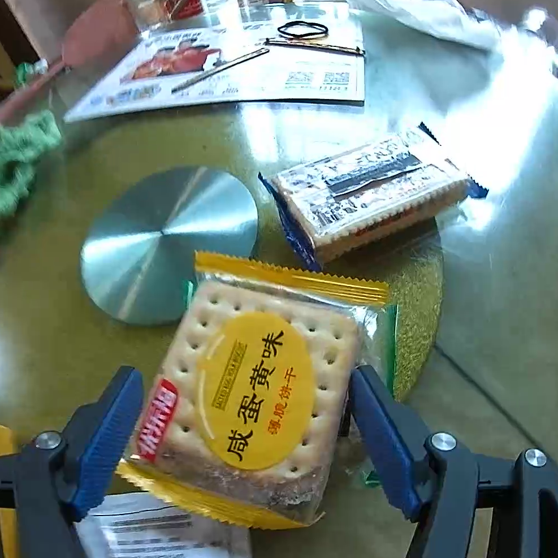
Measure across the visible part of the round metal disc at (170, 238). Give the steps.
Physical size ≈ 12.1 cm
Edges: (94, 304), (239, 179)
Size in pixels = √((239 - 94)² + (304 - 179)²) = 191 px
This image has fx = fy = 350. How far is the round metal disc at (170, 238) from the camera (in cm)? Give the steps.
Distance = focal length · physical size / size in pixels = 350 · 12.1 / 191 = 22.2 cm
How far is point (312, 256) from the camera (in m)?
0.160
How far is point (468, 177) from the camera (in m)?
0.160
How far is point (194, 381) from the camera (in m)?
0.112
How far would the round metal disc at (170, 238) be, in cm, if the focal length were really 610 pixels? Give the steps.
Distance = focal length · physical size / size in pixels = 610 · 12.1 / 191 = 38.6 cm
